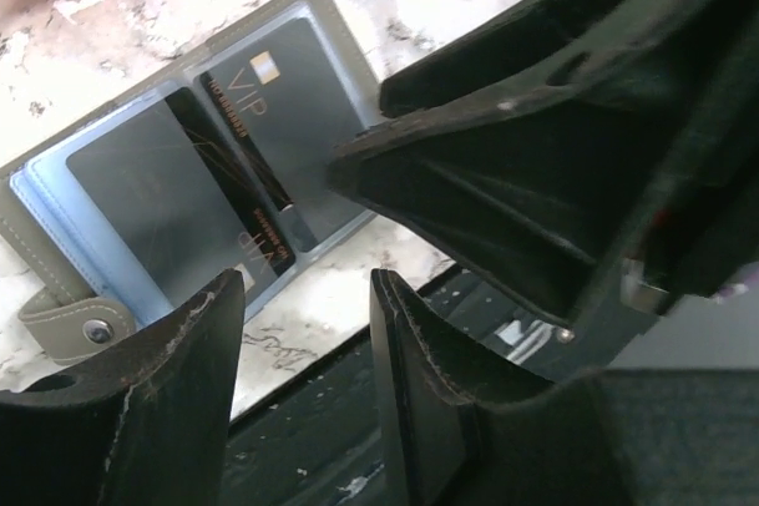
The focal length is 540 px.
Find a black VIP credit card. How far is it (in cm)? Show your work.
Pixel: (273, 87)
Edges: (249, 45), (354, 218)
Size in the image = sqrt((354 - 249)^2 + (218 - 45)^2) = 202 px
Physical size ≈ 8.6 cm
Distance from the camera = focal length * physical size / size in the image = 540 * 8.6 / 202 = 23.0 cm
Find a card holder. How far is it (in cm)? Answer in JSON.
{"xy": [317, 218], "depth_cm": 23.5}
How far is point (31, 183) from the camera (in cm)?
17.7
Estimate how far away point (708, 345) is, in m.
0.42
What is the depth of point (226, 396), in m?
0.12
